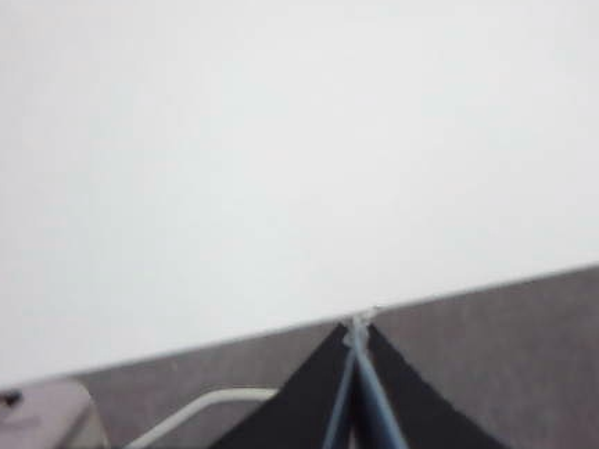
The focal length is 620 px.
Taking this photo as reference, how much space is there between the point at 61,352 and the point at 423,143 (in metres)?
0.561

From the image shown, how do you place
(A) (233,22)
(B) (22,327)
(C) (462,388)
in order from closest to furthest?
(C) (462,388) → (A) (233,22) → (B) (22,327)

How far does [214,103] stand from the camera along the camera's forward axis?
0.776 metres

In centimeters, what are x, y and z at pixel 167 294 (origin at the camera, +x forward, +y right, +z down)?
(85.3, -17.4, 9.3)

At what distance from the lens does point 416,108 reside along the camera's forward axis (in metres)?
0.752

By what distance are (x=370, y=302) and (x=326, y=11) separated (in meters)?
0.373

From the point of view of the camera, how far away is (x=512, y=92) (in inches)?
28.83

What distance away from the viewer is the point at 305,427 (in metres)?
0.087

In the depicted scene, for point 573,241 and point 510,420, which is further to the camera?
point 573,241

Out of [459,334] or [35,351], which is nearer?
[459,334]

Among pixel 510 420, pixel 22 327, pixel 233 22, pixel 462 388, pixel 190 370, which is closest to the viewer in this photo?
pixel 510 420

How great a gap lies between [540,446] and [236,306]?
461 millimetres

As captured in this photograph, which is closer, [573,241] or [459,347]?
[459,347]

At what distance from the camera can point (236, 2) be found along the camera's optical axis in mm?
735

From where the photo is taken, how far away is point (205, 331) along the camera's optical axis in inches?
33.96

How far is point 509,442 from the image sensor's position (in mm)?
500

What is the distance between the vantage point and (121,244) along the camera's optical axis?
2.756ft

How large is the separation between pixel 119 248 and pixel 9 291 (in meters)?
0.161

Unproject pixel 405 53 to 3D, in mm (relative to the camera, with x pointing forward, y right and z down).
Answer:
(733, 126, -204)

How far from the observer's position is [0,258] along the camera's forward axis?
860 mm

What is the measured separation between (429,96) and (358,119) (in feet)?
0.298

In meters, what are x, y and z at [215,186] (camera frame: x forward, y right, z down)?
(0.806, -0.105, -0.048)

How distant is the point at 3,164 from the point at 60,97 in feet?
0.377
